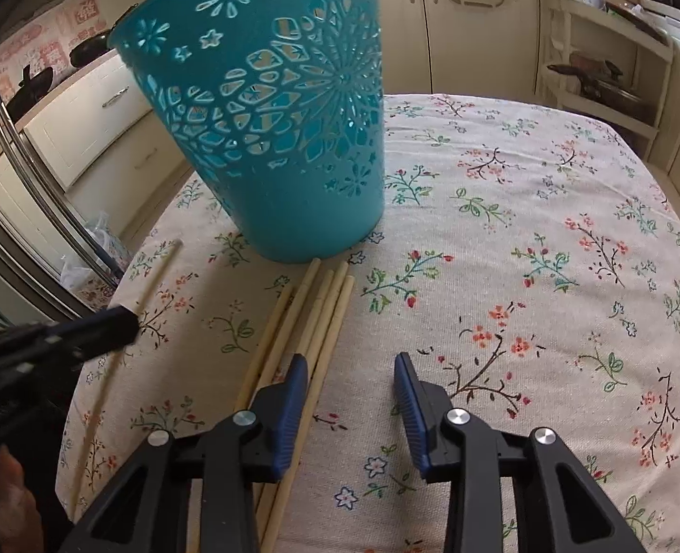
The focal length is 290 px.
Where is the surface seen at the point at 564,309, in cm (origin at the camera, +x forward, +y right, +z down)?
(12.0, 11.8, 1.6)

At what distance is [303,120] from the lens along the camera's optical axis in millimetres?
100

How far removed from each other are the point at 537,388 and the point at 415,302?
75mm

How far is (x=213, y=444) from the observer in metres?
0.064

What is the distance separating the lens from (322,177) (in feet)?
0.416

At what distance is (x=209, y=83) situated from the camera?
0.255 feet

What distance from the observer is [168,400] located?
0.445 feet

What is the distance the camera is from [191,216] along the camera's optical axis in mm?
232

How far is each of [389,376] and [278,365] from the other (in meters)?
0.054

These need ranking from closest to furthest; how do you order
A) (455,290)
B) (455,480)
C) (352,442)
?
(455,480) < (352,442) < (455,290)

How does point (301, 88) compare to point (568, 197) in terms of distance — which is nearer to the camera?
point (301, 88)

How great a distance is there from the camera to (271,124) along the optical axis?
0.097 metres

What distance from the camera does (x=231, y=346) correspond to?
150 mm

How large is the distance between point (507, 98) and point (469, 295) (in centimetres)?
100.2

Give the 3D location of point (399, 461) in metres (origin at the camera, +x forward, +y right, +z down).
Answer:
(0.100, 0.024, 0.075)

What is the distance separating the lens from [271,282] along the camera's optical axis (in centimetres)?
17.2

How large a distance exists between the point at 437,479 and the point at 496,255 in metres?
0.127

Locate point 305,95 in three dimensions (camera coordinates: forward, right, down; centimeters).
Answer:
(9.2, -1.3, -6.6)

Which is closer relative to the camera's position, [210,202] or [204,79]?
[204,79]

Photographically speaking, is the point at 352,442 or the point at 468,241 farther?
the point at 468,241

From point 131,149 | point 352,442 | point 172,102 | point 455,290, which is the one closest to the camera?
point 172,102

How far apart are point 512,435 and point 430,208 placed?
0.478 ft

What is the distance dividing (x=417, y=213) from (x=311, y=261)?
73 mm
